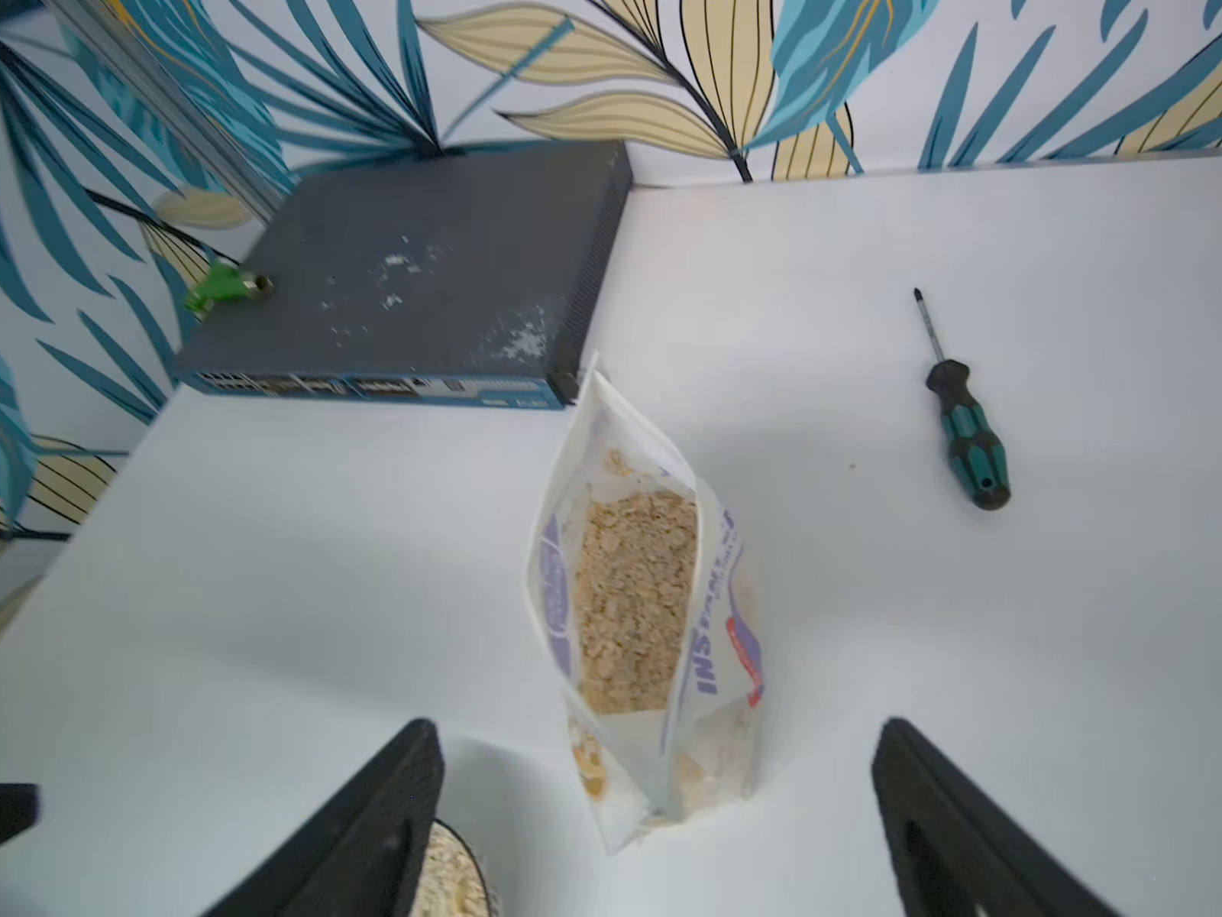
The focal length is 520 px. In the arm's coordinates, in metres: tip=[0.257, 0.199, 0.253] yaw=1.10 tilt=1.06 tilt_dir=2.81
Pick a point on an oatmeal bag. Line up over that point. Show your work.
Oatmeal bag: pixel (644, 609)
Spot straight below the gripper: (756, 792)
Error right in the image ≈ -0.032 m
Error up in the image ≈ 0.058 m
Image right, in the arm's axes = (cos(yaw), sin(yaw)) = (cos(1.10), sin(1.10)) = (0.454, 0.891)
Image up, in the arm's axes = (-sin(yaw), cos(yaw)) = (-0.891, 0.454)
Move = error right × image right + error up × image up = -0.032 × (0.454, 0.891) + 0.058 × (-0.891, 0.454) = (-0.066, -0.002) m
New position = tip + move = (0.257, 0.199) + (-0.066, -0.002) = (0.191, 0.197) m
Distance to move = √((-0.066)² + (-0.002)²) = 0.066 m
Already lined up (within 0.02 m)? 0.066 ≥ 0.02, so no
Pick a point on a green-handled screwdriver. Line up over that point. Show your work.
Green-handled screwdriver: pixel (974, 447)
Spot straight below the gripper: (756, 792)
Error right in the image ≈ 0.153 m
Error up in the image ≈ 0.169 m
Image right, in the arm's axes = (cos(yaw), sin(yaw)) = (cos(1.10), sin(1.10)) = (0.454, 0.891)
Image up, in the arm's axes = (-sin(yaw), cos(yaw)) = (-0.891, 0.454)
Move = error right × image right + error up × image up = 0.153 × (0.454, 0.891) + 0.169 × (-0.891, 0.454) = (-0.081, 0.213) m
New position = tip + move = (0.257, 0.199) + (-0.081, 0.213) = (0.176, 0.412) m
Distance to move = √((-0.081)² + 0.213²) = 0.228 m
Already lined up (within 0.02 m)? 0.228 ≥ 0.02, so no
